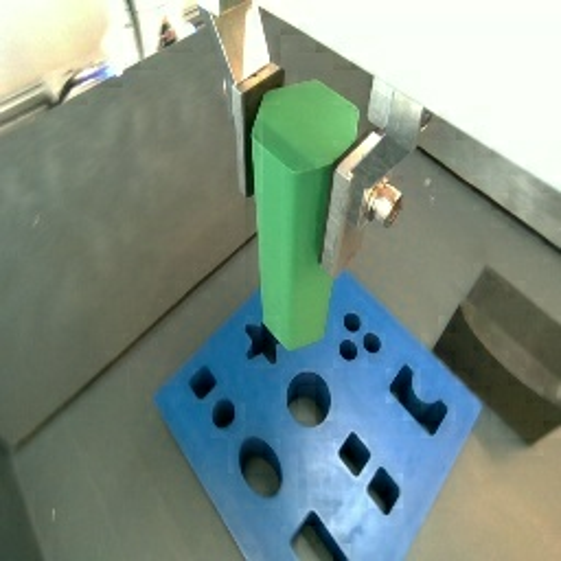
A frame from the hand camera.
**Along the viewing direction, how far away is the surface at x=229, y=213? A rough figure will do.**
47 cm

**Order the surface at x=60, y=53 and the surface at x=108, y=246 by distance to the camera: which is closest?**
the surface at x=108, y=246

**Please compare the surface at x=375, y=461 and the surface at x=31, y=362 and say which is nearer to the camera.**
the surface at x=375, y=461

